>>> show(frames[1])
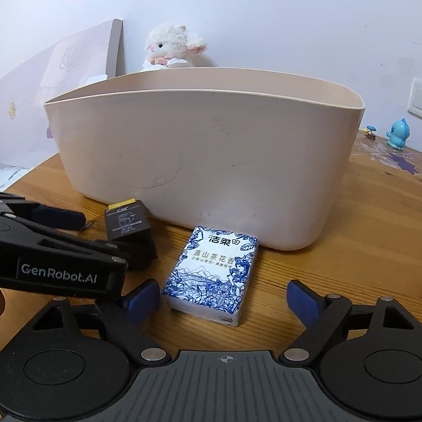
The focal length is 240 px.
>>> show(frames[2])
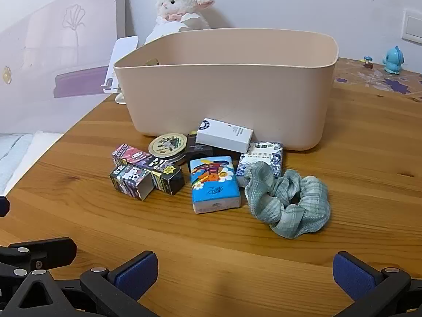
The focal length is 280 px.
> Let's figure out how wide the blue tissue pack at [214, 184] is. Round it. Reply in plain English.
The blue tissue pack at [214, 184] is approximately 5 cm in width.
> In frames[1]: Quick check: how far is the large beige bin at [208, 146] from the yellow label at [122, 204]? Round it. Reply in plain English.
distance from the large beige bin at [208, 146] to the yellow label at [122, 204] is roughly 9 cm
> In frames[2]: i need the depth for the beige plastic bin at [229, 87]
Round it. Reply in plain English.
The beige plastic bin at [229, 87] sits 28 cm from the camera.
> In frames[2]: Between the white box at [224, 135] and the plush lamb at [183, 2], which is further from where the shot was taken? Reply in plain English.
Out of the plush lamb at [183, 2] and the white box at [224, 135], the one further from the camera is the plush lamb.
